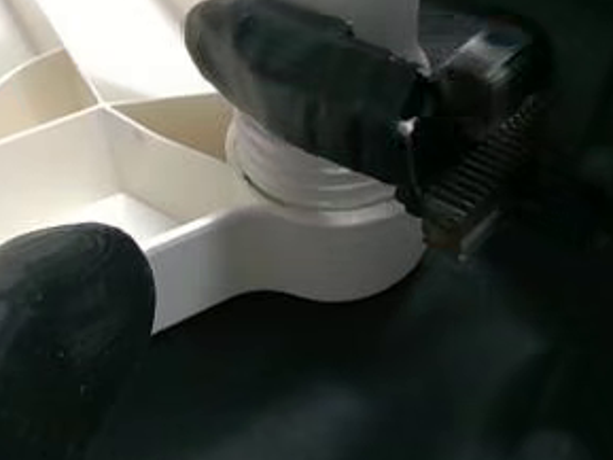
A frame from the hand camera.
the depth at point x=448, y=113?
5.4 in

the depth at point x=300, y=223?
7.2 in

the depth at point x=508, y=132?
5.6 in

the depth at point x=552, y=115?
5.5 in

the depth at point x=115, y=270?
3.5 in

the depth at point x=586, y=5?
5.0 in

